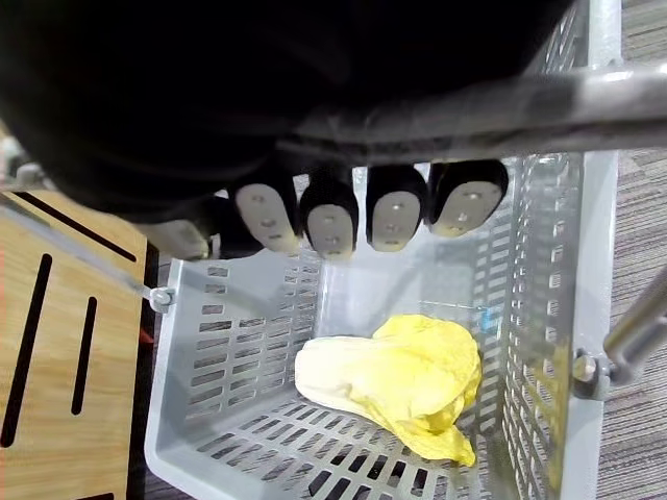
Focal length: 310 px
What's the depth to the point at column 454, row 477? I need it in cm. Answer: approximately 24.0 cm
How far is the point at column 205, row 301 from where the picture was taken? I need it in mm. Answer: approximately 260 mm
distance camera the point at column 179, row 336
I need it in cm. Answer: approximately 24.6 cm
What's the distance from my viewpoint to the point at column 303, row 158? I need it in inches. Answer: approximately 2.7 in
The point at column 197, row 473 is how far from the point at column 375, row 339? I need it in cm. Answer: approximately 19.5 cm
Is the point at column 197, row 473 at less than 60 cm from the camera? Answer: yes
